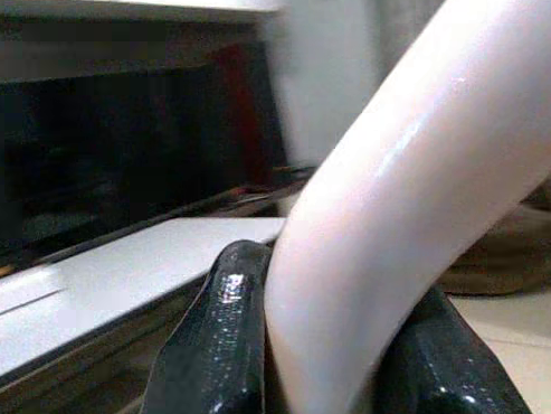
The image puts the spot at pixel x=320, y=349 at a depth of 6.4 centimetres.
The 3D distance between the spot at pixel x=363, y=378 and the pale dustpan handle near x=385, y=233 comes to 2.2 centimetres.
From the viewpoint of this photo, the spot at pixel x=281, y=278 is 6.6 centimetres away.
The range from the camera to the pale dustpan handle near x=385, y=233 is 6.0 centimetres.
